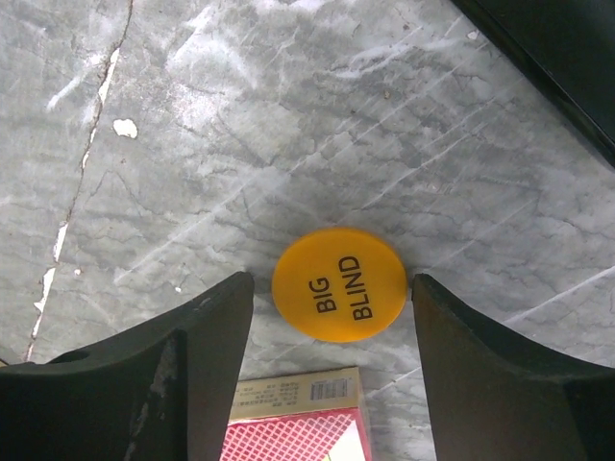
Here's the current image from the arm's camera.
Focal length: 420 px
In this image, the point at (357,340) is behind the point at (123,381) by roughly 91 mm.
From the point at (357,340) to the point at (209,154) it is 86 mm.
The point at (176,168) is at a depth of 137 mm.
Measured in 3D, the distance from the point at (176,168) to the point at (347,294) is 71 mm.
The distance between the lens and the point at (347,294) is 149 mm.
The camera is separated from the point at (347,357) by 170 mm.
